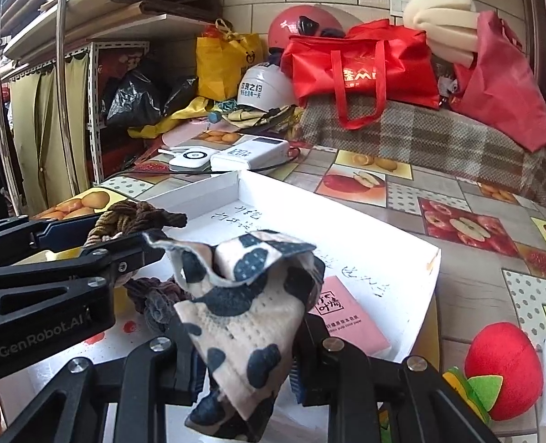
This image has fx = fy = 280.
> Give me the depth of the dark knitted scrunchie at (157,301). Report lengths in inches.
6.0
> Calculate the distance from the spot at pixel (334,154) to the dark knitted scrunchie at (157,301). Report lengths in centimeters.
48.3
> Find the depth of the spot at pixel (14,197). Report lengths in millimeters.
559
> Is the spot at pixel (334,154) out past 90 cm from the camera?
No.
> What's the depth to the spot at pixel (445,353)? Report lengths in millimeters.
167
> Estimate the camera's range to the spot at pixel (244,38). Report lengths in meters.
0.824
